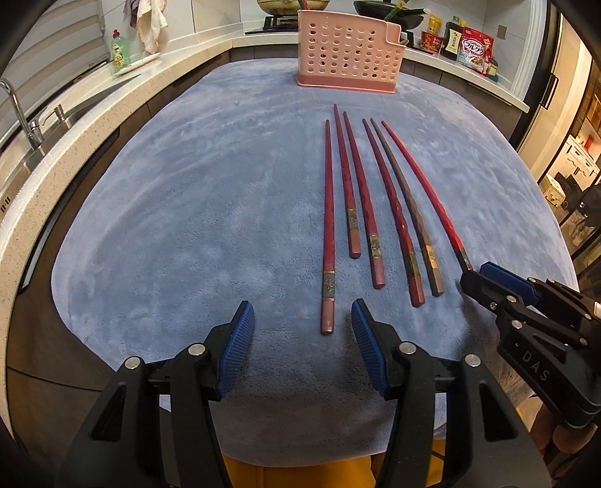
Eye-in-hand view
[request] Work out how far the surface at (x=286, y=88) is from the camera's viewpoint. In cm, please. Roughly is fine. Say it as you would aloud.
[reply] Thirty-two centimetres
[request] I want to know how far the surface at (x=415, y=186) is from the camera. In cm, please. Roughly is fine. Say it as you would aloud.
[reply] Twenty centimetres
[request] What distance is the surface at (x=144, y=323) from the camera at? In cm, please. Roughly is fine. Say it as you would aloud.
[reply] Twelve centimetres
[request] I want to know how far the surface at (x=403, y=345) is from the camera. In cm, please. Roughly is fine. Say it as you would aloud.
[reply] Seven centimetres
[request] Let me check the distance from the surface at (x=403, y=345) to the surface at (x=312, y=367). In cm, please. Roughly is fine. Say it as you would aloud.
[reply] Six centimetres
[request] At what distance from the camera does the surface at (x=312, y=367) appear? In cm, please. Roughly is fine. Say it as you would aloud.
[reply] Twelve centimetres
